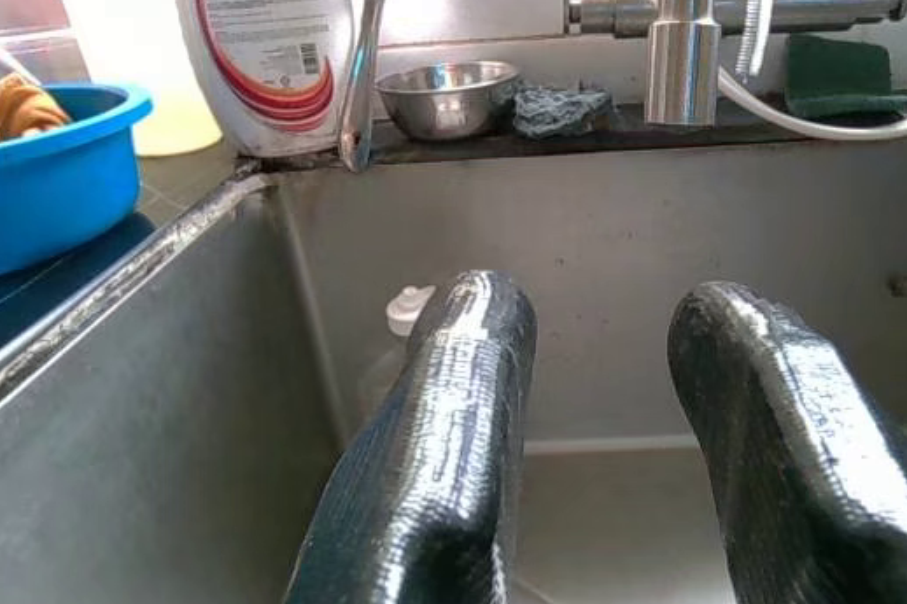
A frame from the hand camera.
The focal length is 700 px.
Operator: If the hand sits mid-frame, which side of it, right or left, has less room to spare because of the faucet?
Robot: Right
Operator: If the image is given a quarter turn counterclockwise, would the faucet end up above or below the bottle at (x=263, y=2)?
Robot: Above
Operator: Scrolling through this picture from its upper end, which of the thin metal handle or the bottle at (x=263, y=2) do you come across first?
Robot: The bottle
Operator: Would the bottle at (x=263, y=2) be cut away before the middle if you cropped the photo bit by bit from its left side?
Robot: Yes
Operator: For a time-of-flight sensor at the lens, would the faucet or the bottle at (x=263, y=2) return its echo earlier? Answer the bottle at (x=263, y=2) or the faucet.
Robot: The faucet
